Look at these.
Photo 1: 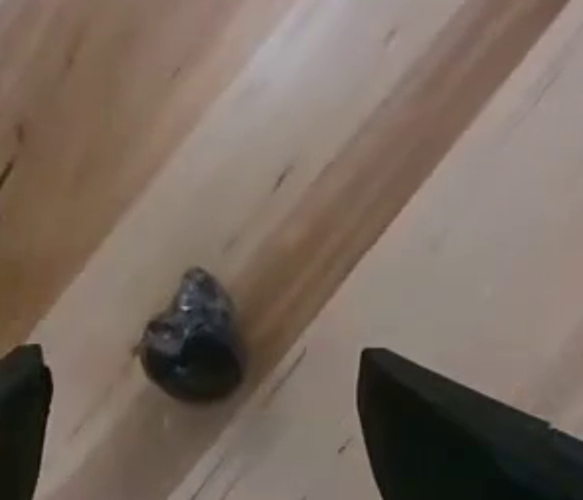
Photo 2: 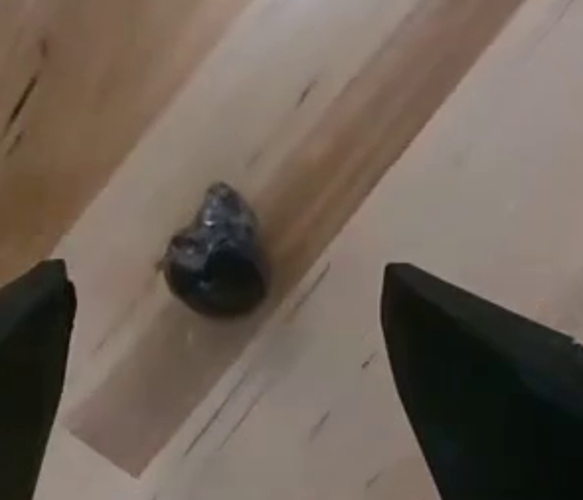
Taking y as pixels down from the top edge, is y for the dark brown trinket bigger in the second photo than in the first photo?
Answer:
no
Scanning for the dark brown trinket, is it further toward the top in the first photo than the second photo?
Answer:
no
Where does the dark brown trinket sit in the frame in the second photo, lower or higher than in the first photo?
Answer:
higher
